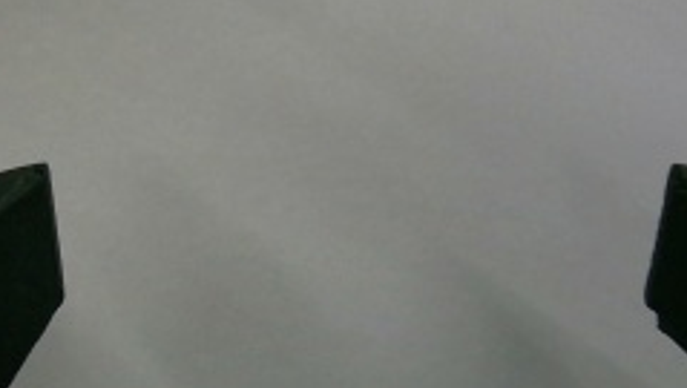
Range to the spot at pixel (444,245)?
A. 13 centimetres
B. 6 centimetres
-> A
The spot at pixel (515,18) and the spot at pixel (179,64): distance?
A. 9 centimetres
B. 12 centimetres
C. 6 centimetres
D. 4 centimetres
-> A
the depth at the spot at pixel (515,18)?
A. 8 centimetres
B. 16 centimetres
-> B
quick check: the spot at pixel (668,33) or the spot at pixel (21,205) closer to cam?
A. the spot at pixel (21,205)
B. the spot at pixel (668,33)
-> A
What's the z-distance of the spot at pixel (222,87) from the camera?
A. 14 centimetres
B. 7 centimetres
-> A
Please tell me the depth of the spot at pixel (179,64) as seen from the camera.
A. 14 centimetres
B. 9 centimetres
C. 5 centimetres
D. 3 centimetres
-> A
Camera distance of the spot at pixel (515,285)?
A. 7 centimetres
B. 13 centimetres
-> B
